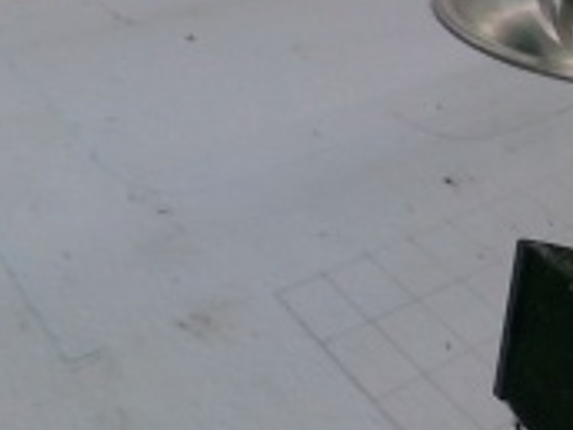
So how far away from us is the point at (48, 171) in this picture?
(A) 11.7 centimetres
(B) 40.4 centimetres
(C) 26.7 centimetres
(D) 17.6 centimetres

(C) 26.7 centimetres

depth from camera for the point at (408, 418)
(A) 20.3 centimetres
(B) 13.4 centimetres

(A) 20.3 centimetres

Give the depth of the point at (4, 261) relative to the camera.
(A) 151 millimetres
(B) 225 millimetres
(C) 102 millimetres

(B) 225 millimetres

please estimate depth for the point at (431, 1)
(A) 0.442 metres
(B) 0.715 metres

(A) 0.442 metres

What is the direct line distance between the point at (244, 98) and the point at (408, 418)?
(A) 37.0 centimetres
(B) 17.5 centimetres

(B) 17.5 centimetres

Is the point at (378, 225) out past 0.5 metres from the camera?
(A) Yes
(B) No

(B) No

